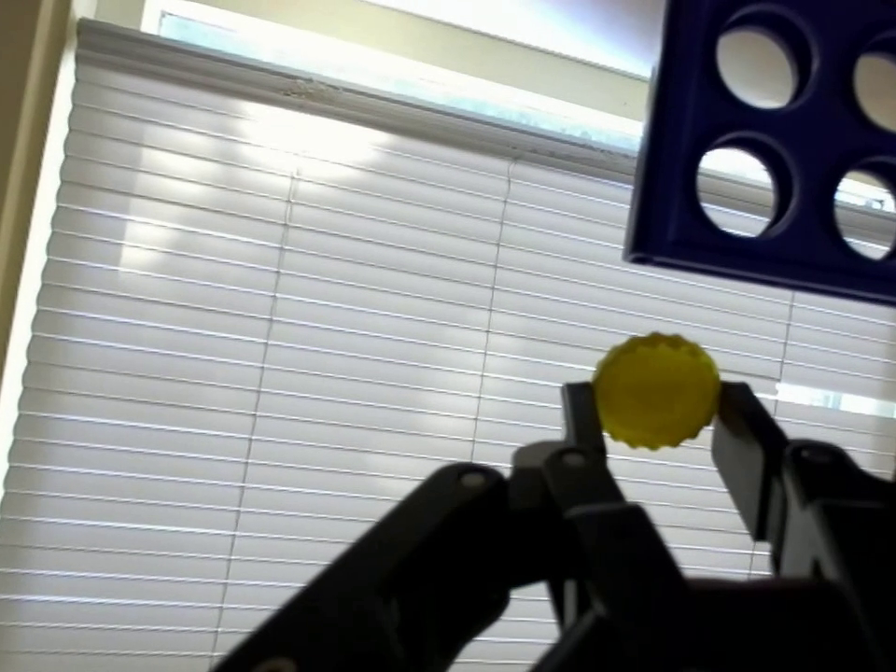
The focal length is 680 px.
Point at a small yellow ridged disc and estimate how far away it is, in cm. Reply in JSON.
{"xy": [654, 381], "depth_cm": 15.2}
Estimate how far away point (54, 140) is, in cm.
55.1
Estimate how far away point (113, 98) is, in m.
0.568
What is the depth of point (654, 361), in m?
0.153
